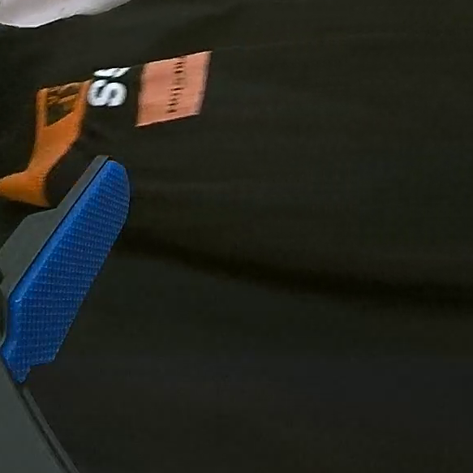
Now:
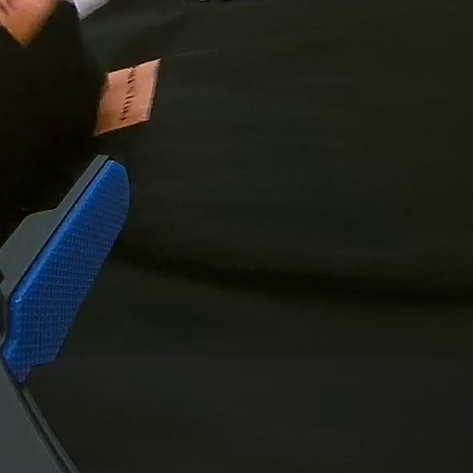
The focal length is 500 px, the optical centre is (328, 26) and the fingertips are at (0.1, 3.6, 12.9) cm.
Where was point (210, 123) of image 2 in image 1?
[264, 120]
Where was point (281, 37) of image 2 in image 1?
[332, 36]
